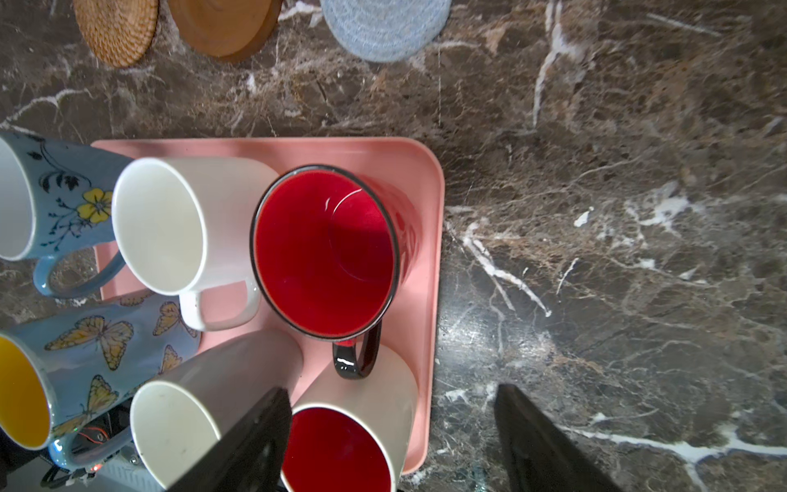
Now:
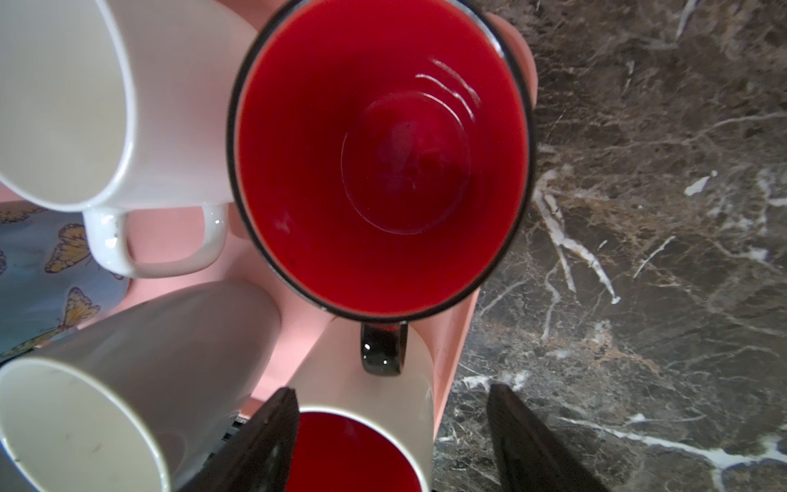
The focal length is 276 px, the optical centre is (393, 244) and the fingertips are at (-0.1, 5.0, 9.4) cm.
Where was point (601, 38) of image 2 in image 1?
[484, 134]
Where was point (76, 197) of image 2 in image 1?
[178, 286]
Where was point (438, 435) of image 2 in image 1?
[433, 447]
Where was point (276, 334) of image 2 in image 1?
[298, 368]
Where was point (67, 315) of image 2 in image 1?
[163, 364]
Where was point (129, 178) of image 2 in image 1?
[205, 270]
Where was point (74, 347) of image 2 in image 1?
[174, 375]
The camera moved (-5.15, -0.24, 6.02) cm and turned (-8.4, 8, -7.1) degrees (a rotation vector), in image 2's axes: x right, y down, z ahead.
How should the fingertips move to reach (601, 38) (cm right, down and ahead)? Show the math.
In image 1: (484, 134)
Lens distortion: small
Corrected for the turn = (484, 134) rotated by (8.4, -8, 7.1) degrees = (463, 100)
Parallax in x = 463 - 601 = -138 px
Pixels from centre = 463 - 393 = 70 px
Depth = (focal length * move right - pixels from centre * move ahead) / parallax = (276 * (-5.15) - 70 * 6.02) / (-138) = (-1421.4 - 421.4) / (-138) = -1842.8 / (-138) = 13.4 cm
Right of the camera ≈ 10.1 cm
Down from the camera ≈ -9.4 cm
From the fingertips = (right, down, depth) - fingertips = (10.1, -9.4, 13.4) - (-0.1, 5.0, 9.4) = (10.2, -14.4, 4.0) cm
Would closing now pinch that exact spot? no
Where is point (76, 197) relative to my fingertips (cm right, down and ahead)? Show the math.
In image 1: (178, 286)
Lens distortion: small
Corrected for the turn = (178, 286) rotated by (8.4, -8, 7.1) degrees = (108, 215)
Parallax in x = 108 - 76 = 32 px
Pixels from centre = 108 - 393 = -285 px
Depth = (focal length * move right - pixels from centre * move ahead) / parallax = (276 * (-5.15) - (-285) * 6.02) / 32 = (-1421.4 - (-1715.7)) / 32 = 294.3 / 32 = 9.2 cm
Right of the camera = (x - centre x) * depth / focal length = (76 - 393) * 9.2 / 276 = -10.6 cm
Down from the camera = (y - centre y) * depth / focal length = (197 - 244) * 9.2 / 276 = -1.6 cm
From the fingertips = (right, down, depth) - fingertips = (-10.6, -1.6, 9.2) - (-0.1, 5.0, 9.4) = (-10.5, -6.6, -0.2) cm
Would closing now pinch that exact spot? no
